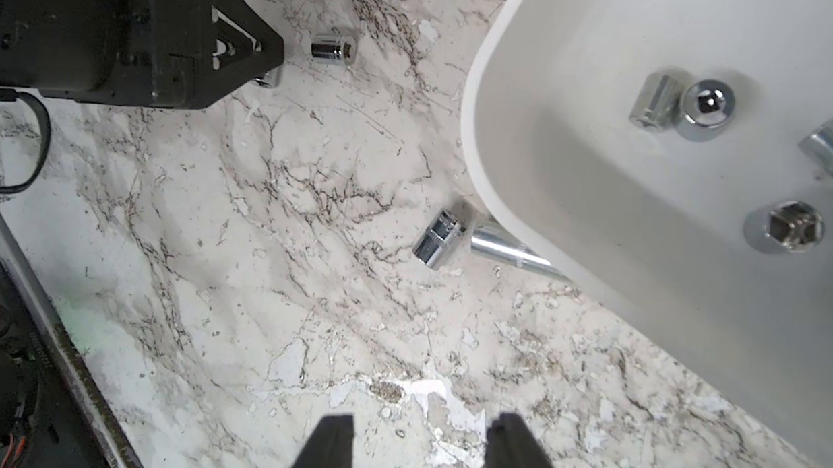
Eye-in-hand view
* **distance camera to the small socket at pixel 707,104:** 179 mm
